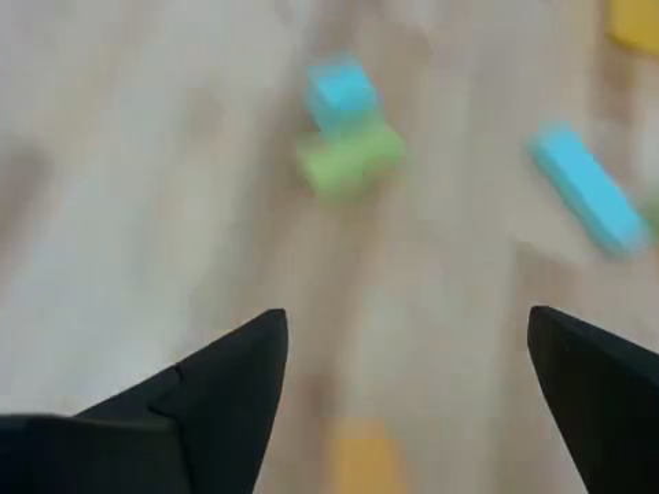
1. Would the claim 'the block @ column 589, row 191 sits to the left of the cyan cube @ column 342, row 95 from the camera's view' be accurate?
no
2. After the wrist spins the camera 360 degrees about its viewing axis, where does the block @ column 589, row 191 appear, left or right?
right
